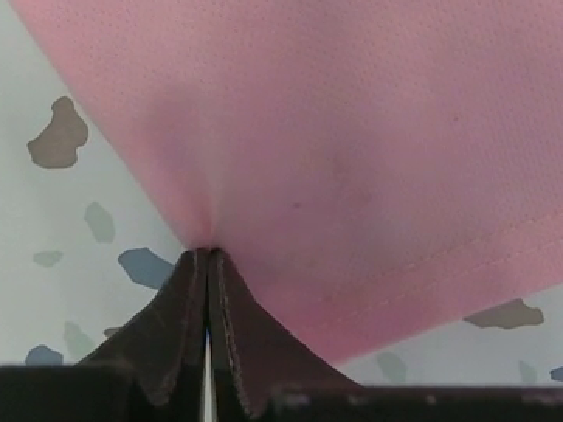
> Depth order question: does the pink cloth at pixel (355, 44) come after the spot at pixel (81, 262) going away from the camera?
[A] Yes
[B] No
[B]
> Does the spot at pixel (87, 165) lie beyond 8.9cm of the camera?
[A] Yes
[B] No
[A]
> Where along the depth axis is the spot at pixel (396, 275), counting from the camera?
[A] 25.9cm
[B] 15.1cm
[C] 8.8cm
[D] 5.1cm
[B]
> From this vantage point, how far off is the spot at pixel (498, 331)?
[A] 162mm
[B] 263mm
[A]
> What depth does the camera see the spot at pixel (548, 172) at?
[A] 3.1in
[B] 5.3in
[B]
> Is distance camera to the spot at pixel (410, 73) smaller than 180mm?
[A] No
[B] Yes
[B]
